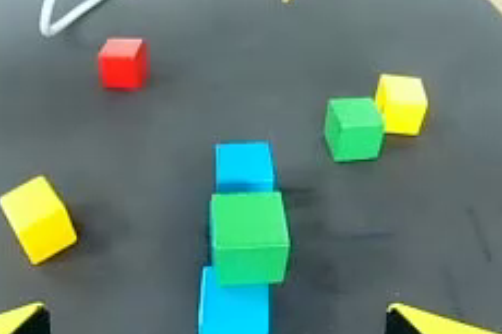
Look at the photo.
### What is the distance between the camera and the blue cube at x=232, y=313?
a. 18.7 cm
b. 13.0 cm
a

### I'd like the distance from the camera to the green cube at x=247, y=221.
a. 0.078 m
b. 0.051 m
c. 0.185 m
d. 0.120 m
c

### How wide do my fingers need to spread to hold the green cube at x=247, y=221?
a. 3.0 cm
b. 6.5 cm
a

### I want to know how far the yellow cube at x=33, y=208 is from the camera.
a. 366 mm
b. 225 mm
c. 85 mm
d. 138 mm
b

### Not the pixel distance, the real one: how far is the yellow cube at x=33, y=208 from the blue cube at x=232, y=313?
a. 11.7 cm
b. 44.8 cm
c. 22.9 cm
a

